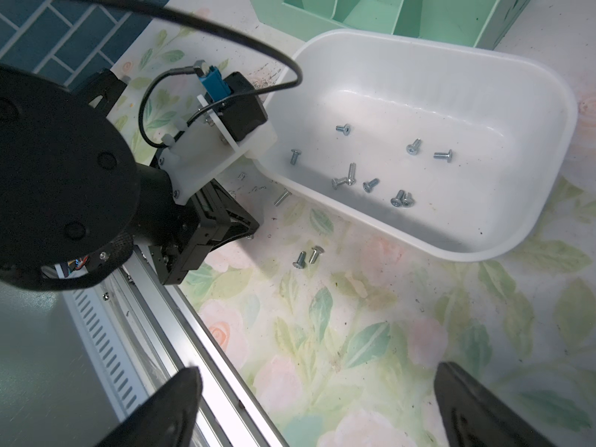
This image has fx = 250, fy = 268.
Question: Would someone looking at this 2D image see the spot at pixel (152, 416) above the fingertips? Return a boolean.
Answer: False

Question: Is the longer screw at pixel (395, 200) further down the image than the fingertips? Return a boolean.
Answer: False

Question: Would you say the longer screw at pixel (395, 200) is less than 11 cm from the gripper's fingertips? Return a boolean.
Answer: False

